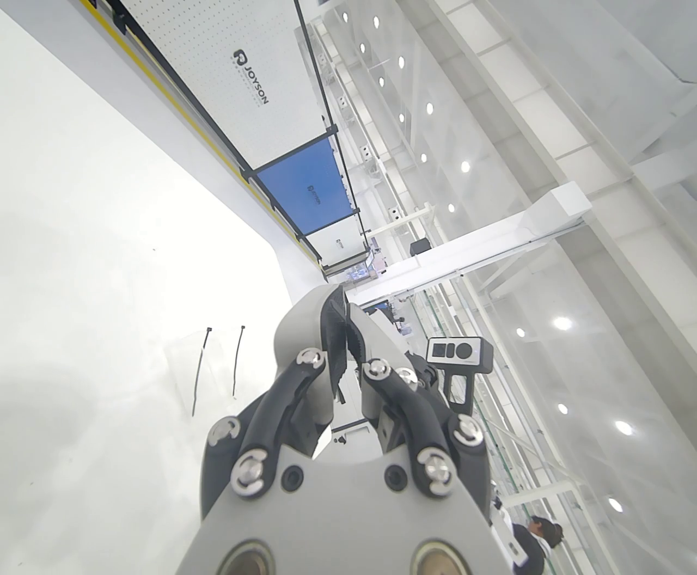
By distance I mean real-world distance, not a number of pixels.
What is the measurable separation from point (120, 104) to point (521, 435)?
652.3 centimetres

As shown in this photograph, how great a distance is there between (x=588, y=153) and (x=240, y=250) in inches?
138.66

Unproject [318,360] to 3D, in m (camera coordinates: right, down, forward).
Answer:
(-0.009, 0.021, 0.090)

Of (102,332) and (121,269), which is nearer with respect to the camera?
(102,332)

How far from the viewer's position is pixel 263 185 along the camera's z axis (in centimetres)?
257.2

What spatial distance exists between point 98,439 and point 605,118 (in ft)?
12.198

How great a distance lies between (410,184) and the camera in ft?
16.488

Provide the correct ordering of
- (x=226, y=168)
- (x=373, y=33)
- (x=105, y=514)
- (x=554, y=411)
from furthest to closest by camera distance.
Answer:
(x=373, y=33) → (x=554, y=411) → (x=226, y=168) → (x=105, y=514)

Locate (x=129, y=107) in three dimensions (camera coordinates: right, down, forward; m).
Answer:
(-1.141, -1.054, 1.278)

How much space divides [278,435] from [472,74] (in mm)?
4707

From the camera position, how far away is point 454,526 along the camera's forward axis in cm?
5.2

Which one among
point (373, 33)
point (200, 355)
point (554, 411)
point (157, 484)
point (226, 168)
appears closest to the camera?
point (157, 484)

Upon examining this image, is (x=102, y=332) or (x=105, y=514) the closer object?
(x=105, y=514)

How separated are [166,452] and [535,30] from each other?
13.889 feet

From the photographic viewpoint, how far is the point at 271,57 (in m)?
1.640

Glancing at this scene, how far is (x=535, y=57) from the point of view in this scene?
2.550 meters

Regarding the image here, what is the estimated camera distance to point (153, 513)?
0.207 metres

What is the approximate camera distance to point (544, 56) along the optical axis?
2.401 meters

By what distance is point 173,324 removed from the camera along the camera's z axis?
0.312 m

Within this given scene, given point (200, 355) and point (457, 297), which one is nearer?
point (200, 355)

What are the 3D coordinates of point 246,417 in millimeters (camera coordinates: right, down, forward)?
(-31, 37, 80)

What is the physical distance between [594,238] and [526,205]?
808 mm

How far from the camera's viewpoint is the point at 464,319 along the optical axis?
5.051 metres
